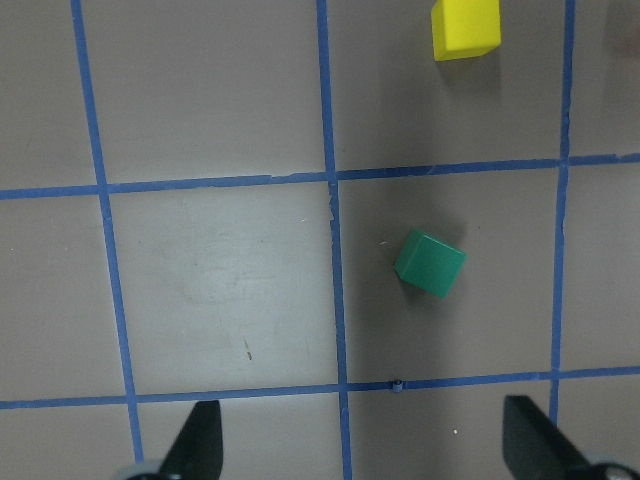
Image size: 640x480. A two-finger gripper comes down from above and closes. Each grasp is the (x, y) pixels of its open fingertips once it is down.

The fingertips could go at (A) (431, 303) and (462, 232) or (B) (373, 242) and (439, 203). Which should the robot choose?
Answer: A

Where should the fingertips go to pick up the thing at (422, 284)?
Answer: [[394, 279], [460, 242]]

